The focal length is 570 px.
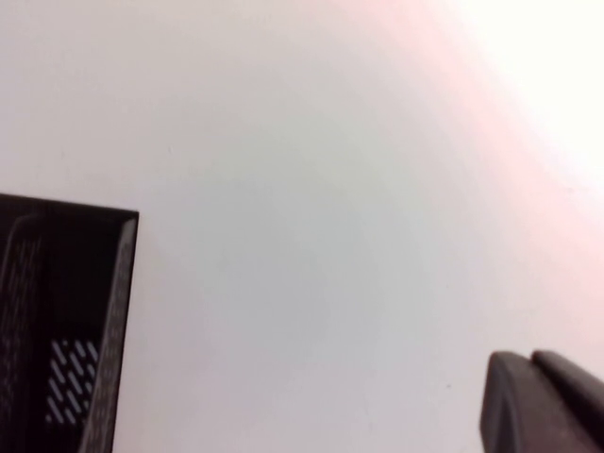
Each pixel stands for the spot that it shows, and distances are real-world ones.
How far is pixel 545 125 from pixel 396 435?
0.325 meters

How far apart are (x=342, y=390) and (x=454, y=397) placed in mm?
108

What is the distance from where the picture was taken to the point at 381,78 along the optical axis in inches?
20.85

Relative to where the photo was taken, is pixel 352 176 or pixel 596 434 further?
pixel 352 176

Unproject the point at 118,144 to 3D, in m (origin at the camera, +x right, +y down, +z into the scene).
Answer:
(-0.160, -0.080, 0.522)

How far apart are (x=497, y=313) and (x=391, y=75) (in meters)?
0.246

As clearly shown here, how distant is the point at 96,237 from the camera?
52.2cm

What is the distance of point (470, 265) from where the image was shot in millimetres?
543

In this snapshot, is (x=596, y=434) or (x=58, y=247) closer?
(x=596, y=434)

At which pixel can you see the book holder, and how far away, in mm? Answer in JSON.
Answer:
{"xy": [66, 312], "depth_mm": 525}

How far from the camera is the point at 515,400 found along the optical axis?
0.302 feet

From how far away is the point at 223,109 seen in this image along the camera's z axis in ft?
1.721

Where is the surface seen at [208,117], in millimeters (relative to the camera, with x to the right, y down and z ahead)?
(-79, -106, 524)

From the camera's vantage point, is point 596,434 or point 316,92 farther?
point 316,92

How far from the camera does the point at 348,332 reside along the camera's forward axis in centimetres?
54.1

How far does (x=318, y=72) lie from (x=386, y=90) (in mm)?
65

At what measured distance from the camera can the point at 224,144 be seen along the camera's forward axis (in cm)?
52.6

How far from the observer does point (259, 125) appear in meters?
0.527
